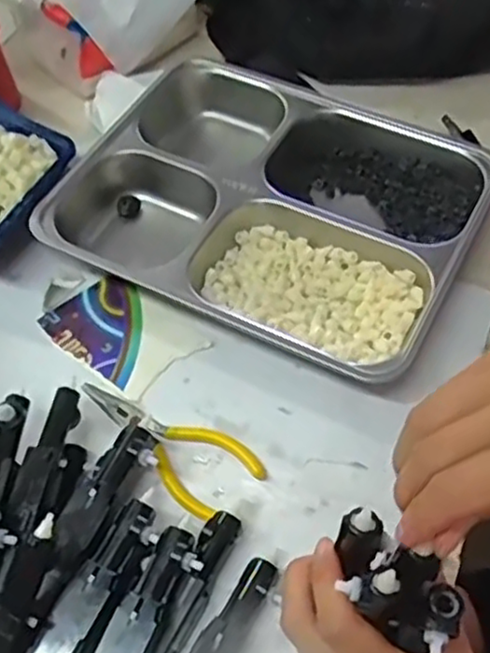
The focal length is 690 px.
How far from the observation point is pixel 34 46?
61.8cm

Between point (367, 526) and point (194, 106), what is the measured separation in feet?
1.28

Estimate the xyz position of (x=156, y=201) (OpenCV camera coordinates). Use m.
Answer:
(-0.066, -0.094, 0.530)

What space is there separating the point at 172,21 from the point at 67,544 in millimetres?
441

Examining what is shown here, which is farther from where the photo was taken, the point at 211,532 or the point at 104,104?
the point at 104,104

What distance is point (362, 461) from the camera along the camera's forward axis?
1.345 feet

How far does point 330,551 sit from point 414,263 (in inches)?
8.58

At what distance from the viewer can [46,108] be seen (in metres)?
0.61

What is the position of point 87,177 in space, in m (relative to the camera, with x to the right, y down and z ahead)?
(-0.114, -0.108, 0.517)

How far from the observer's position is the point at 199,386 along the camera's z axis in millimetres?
448

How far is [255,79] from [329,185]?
10.2 centimetres

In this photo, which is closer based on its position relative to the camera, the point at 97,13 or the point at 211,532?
the point at 211,532

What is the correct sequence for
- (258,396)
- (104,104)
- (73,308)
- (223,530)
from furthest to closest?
(104,104)
(73,308)
(258,396)
(223,530)

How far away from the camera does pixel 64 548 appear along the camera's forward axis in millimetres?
363

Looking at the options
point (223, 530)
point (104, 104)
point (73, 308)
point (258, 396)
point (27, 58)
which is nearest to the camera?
point (223, 530)

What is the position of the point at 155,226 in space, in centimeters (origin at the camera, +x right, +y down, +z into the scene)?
(-6.7, -7.5, 53.3)

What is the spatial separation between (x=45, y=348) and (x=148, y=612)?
19.5 cm

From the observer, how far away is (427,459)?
0.26 metres

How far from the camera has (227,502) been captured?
41.4 cm

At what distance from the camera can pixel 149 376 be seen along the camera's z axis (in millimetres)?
453

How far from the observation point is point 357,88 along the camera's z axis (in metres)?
0.58

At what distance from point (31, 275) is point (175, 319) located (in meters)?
0.11

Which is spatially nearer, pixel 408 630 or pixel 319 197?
pixel 408 630
